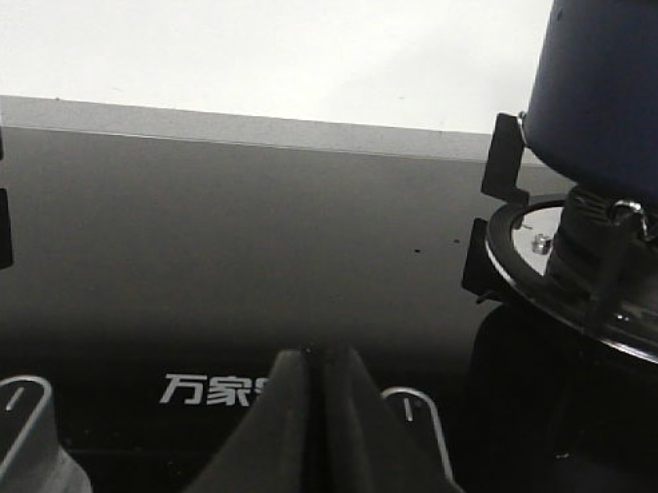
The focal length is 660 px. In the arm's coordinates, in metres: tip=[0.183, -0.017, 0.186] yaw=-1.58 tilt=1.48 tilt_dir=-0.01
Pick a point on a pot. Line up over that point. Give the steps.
Pot: at (639, 92)
Where the gripper would land: below the image
Gap right in the image: about 0.123 m
Gap up in the image: about 0.155 m
Image right, in the arm's axes = (cos(yaw), sin(yaw)) = (cos(-1.58), sin(-1.58)) = (-0.009, -1.000)
Image up, in the arm's axes = (-sin(yaw), cos(yaw)) = (1.000, -0.009)
Move = gap right * image right + gap up * image up = 0.123 * (-0.009, -1.000) + 0.155 * (1.000, -0.009) = (0.154, -0.124) m
Target = tip + move = (0.183, -0.017) + (0.154, -0.124) = (0.337, -0.141) m
Length of the move = sqrt(0.154^2 + (-0.124)^2) = 0.198 m
Lined up already (within 0.02 m)? 0.198 >= 0.02, so no
